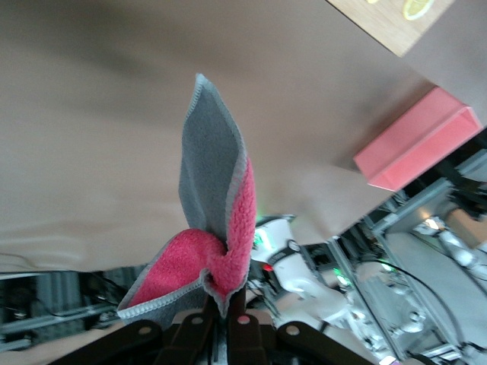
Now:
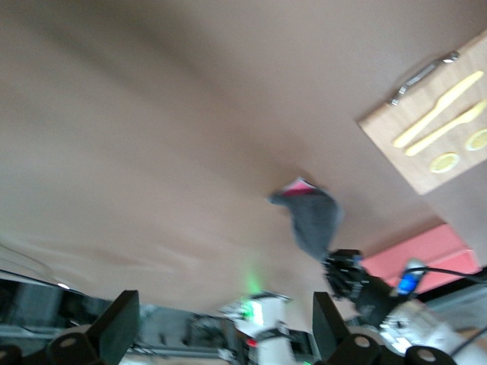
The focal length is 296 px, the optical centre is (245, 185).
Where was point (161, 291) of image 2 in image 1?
[159, 246]
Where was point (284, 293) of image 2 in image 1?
[286, 212]
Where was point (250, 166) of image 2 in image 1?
[185, 75]
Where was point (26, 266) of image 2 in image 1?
[1, 262]
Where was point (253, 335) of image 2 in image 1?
[266, 260]
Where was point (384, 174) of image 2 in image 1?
[350, 41]
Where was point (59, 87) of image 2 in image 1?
out of view
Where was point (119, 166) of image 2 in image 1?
[24, 120]
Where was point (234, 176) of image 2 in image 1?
[171, 93]
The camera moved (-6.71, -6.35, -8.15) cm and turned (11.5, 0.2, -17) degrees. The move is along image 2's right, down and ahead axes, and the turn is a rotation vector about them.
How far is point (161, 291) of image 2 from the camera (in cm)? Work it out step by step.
Match in image 1: (159, 246)
Lens distortion: small
Without the rotation = (159, 246) rotated by (-11.5, -0.2, 17) degrees = (129, 280)
Parallax in x = 129 - 161 = -32 px
Pixels from centre = 129 - 245 = -116 px
Depth = (focal length * move right - pixels from centre * move ahead) / parallax = (296 * (-6.71) - (-116) * (-8.15)) / (-32) = (-1986.16 - 945.4) / (-32) = -2931.56 / (-32) = 91.6 cm
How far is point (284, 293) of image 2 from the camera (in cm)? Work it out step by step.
Match in image 1: (286, 212)
Lens distortion: small
Without the rotation = (286, 212) rotated by (-11.5, -0.2, 17) degrees = (268, 284)
Parallax in x = 268 - 284 = -16 px
Pixels from centre = 268 - 245 = 23 px
Depth = (focal length * move right - pixels from centre * move ahead) / parallax = (296 * (-6.71) - 23 * (-8.15)) / (-16) = (-1986.16 - (-187.45)) / (-16) = -1798.71 / (-16) = 112.4 cm
